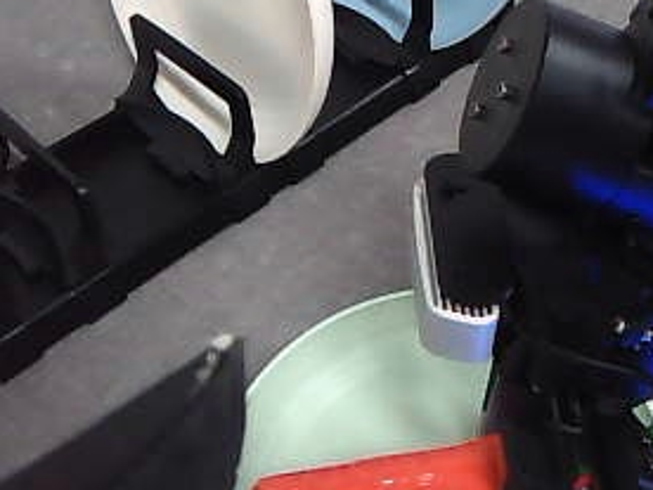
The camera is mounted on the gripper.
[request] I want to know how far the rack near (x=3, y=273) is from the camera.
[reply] Depth: 23.1 in.
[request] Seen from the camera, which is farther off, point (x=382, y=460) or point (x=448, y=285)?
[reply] Point (x=382, y=460) is further.
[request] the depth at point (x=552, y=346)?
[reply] Its depth is about 14.0 in.
